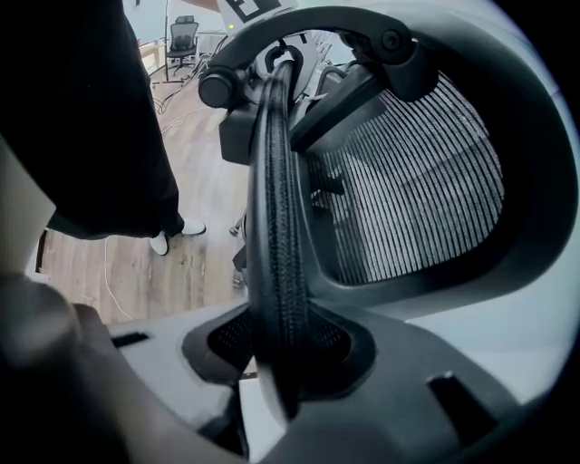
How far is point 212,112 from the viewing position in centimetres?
130.2

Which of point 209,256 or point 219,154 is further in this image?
point 219,154

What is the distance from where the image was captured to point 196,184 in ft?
3.458

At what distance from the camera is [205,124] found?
1228 mm

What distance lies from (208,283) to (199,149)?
4.238ft

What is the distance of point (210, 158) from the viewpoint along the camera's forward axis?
1168mm

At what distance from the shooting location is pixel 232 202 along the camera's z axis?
3.790 feet

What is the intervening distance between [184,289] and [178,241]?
1.216ft

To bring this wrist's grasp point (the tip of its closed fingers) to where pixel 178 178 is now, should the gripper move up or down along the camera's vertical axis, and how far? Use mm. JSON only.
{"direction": "up", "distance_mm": 513}

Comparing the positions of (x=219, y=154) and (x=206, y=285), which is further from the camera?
(x=219, y=154)

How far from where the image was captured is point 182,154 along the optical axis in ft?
3.455

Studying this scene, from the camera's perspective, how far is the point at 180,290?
0.822m

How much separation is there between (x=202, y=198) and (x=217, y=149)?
1.975 ft

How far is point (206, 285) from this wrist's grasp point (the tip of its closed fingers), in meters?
1.080

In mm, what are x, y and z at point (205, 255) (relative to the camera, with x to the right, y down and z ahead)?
(-641, 195, 963)

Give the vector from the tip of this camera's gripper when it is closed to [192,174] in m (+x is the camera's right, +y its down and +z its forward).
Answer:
(-0.866, -0.566, 0.952)

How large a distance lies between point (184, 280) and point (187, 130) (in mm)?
1572

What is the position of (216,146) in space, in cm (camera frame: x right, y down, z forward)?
(-76.1, -89.4, 122.6)

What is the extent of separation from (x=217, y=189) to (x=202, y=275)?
0.743 m

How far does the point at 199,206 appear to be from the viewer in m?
1.028

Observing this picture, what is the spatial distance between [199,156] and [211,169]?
0.713ft

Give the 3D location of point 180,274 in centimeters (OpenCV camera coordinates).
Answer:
(-80.5, 33.2, 85.2)

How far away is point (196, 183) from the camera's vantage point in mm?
1055
